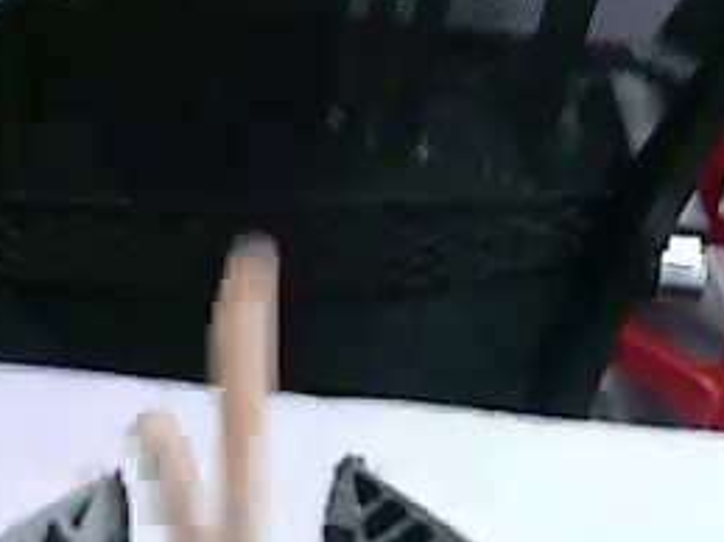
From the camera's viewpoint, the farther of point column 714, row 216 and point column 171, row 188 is point column 714, row 216.
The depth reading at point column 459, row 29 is 606 millimeters.
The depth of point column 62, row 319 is 768 millimeters.
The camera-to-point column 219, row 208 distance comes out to 700 millimeters.
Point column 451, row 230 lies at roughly 735 millimeters from the camera.
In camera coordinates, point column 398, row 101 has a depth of 648 millimeters.
